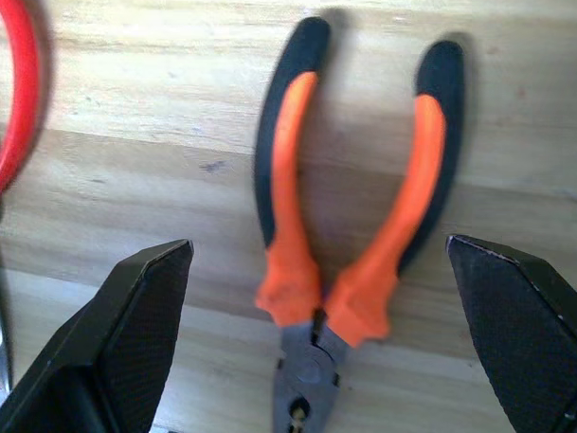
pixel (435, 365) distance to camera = 0.132 meters
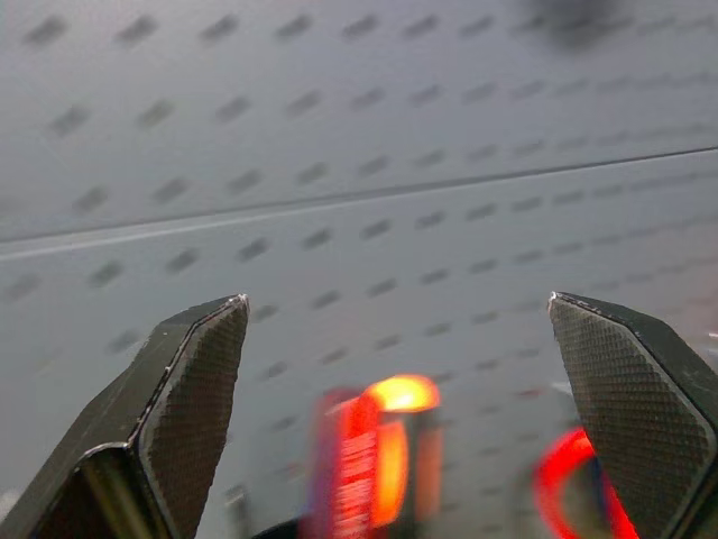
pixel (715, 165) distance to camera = 0.266 meters
